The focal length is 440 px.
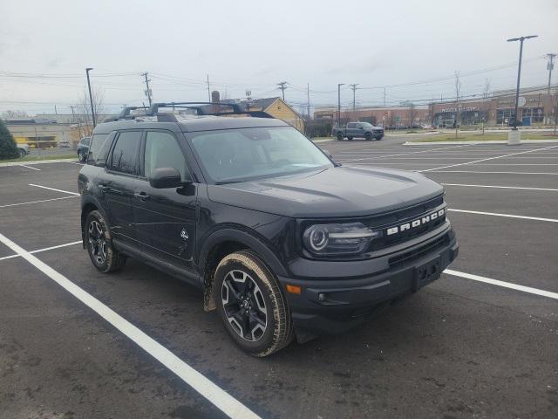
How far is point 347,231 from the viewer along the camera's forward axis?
2918 millimetres

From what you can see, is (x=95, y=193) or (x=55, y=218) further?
(x=55, y=218)

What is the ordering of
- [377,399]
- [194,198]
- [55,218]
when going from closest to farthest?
[377,399]
[194,198]
[55,218]

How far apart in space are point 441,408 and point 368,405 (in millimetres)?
443

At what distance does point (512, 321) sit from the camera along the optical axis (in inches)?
147

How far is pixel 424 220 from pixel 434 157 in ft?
61.5

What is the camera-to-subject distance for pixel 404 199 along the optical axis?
3236mm

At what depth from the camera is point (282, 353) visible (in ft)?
11.3

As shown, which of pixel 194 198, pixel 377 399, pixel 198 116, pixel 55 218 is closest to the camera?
pixel 377 399

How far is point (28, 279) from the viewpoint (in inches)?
212

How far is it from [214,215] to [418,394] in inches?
75.8

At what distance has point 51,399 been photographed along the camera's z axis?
9.74 feet

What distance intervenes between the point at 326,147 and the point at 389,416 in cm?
3446

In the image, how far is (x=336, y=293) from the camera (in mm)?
2820

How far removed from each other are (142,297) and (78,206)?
278 inches

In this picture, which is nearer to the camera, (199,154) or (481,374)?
(481,374)

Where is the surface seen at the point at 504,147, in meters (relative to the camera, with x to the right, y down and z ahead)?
(13.42, -3.71, 26.00)

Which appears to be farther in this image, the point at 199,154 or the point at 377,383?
the point at 199,154

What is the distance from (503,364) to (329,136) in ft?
184

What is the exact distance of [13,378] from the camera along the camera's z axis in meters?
3.24

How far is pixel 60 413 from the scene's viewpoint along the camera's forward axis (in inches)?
111

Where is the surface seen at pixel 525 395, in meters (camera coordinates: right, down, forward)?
(1.56, 1.18, 2.76)

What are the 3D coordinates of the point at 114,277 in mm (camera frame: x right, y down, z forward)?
(-2022, 831, 5371)
